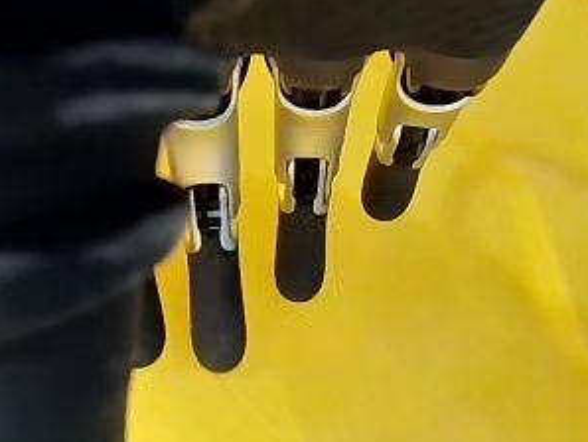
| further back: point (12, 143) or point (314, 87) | point (314, 87) |
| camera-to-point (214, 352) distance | 5.7 inches |
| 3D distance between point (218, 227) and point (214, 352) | 1.3 inches |
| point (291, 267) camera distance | 6.3 inches |
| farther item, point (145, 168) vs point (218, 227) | point (218, 227) |
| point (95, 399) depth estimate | 2.3 inches |
